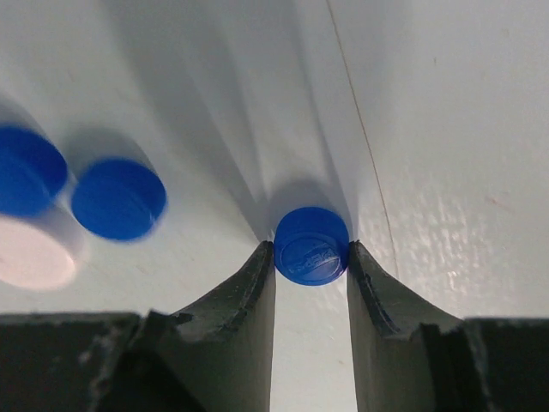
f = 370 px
**Question:** A tool is carried from the round blue plastic cap @ (x=312, y=235) straight over to the white cap @ (x=27, y=251). Does it head left or right in the picture?
**Answer:** Left.

**Question:** After rotating this photo by 360 degrees, is the round blue plastic cap @ (x=312, y=235) to the right or left of the white cap @ (x=27, y=251)?
**Answer:** Right.

